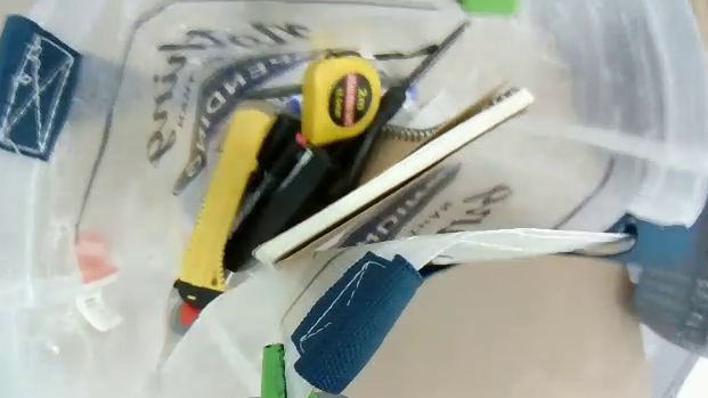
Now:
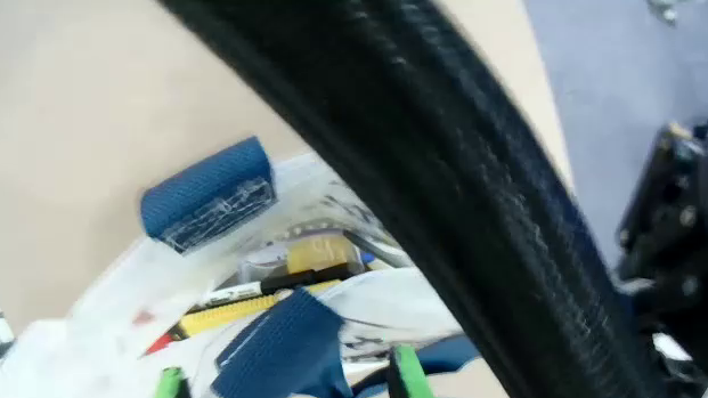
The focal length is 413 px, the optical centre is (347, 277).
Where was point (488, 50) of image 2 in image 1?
out of view
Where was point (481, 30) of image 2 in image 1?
out of view
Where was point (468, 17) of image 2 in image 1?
out of view
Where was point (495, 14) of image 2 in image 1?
out of view
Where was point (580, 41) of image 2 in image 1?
out of view
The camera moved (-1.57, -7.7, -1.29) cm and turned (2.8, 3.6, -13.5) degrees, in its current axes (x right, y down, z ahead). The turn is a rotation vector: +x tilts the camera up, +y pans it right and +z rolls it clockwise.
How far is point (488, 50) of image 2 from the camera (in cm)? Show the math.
Same point in image 1: out of view, so can't triangulate
Depth ≈ 37.4 cm
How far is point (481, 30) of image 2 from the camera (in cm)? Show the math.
Same point in image 1: out of view, so can't triangulate
Depth ≈ 36.6 cm
